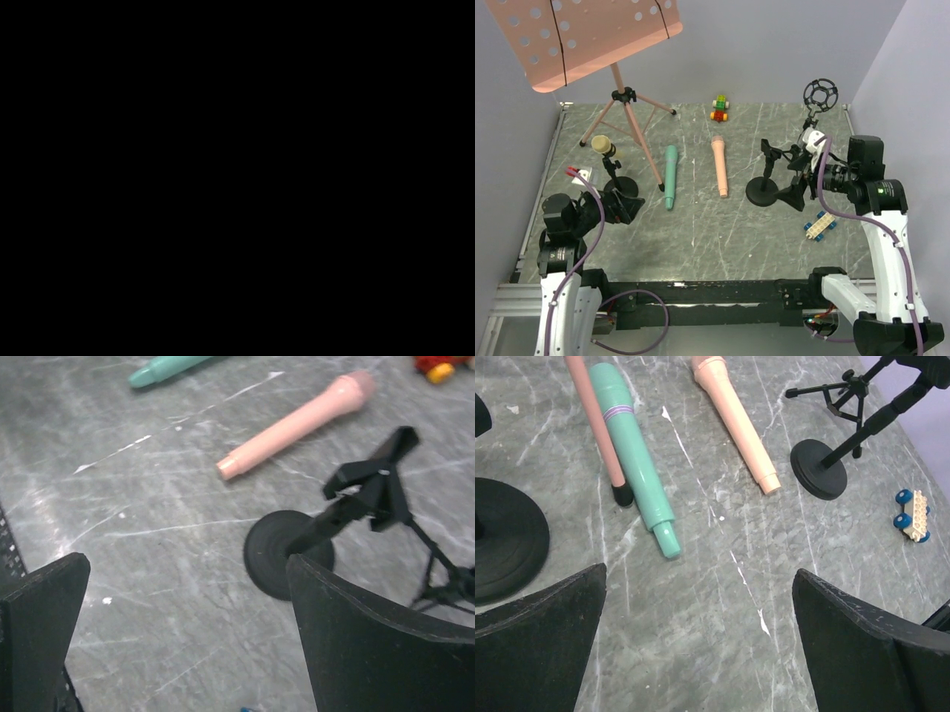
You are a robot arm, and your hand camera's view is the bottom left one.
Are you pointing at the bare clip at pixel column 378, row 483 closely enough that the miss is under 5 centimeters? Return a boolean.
false
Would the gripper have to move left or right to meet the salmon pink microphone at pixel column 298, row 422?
right
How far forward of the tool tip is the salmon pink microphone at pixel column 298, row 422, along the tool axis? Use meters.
about 0.30 meters
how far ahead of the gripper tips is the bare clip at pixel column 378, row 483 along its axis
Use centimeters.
about 7 centimeters
